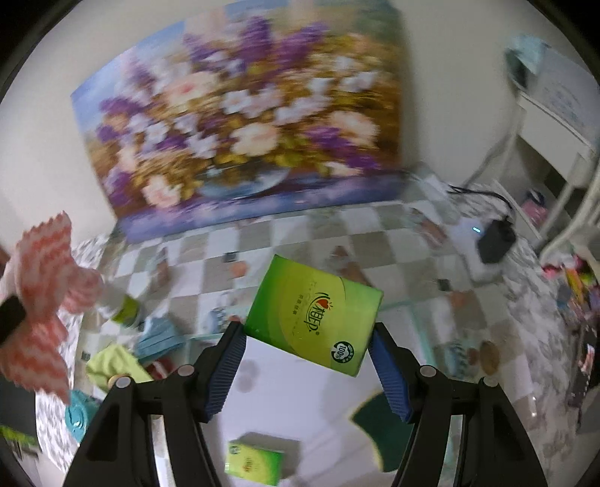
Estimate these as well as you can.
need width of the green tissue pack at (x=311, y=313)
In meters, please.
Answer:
0.058
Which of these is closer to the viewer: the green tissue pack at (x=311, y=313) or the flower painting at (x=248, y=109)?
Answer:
green tissue pack
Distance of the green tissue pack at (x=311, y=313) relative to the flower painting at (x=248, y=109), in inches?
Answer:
12.7
